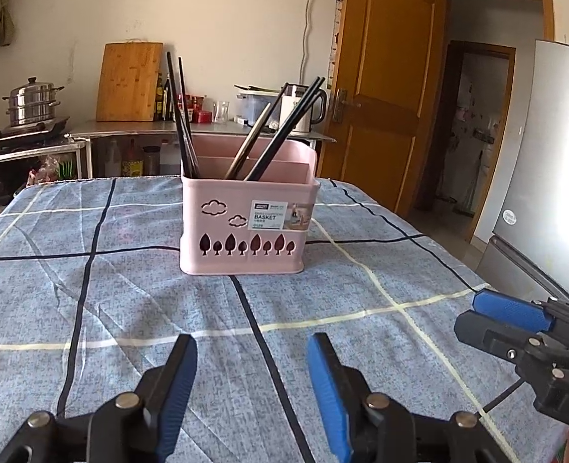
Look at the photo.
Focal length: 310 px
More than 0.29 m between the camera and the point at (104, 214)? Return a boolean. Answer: true
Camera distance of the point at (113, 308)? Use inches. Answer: 9.6 in
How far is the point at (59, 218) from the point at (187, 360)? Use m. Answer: 0.431 m
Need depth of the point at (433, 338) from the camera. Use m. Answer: 0.286 m
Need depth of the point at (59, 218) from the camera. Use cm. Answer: 38.7 cm
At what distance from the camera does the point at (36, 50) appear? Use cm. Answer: 100.1 cm
